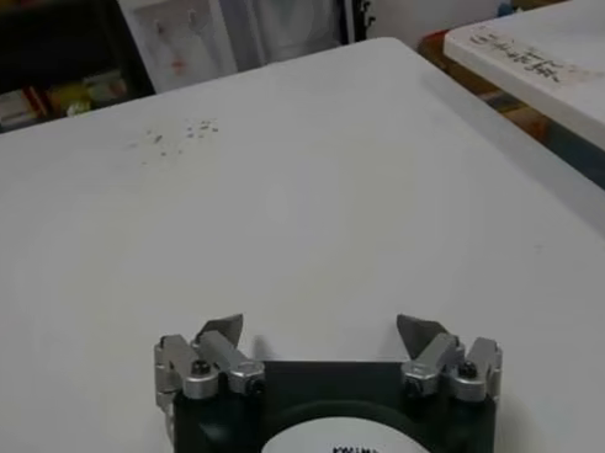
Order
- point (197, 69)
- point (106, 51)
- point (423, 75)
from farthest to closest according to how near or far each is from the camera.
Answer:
point (106, 51) > point (197, 69) > point (423, 75)

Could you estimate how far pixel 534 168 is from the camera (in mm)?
303

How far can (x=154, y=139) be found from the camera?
1.516 ft

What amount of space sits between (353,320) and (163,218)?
0.193m

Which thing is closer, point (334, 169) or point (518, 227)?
point (518, 227)

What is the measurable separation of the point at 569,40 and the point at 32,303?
19.69 inches

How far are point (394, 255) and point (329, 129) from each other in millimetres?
186

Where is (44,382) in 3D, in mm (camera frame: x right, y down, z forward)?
(-153, 93, 237)

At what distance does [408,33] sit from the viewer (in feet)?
5.956

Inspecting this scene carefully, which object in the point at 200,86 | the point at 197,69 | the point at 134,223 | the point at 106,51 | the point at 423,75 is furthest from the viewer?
the point at 106,51

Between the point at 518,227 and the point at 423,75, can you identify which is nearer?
the point at 518,227

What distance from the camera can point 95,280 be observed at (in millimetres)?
298

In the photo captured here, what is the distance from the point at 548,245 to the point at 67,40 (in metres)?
1.832

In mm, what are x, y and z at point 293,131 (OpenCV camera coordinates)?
(-9, -98, 416)

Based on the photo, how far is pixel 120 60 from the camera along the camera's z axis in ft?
4.563

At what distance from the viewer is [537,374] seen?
18.9cm

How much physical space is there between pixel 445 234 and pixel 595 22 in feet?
0.978

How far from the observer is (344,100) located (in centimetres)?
45.0

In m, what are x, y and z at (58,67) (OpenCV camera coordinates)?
(-0.975, -0.636, 1.596)

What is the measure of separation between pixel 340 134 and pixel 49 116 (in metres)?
1.624

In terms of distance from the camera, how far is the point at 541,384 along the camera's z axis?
185 millimetres

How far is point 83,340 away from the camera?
256 mm

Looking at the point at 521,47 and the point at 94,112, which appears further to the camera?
the point at 94,112
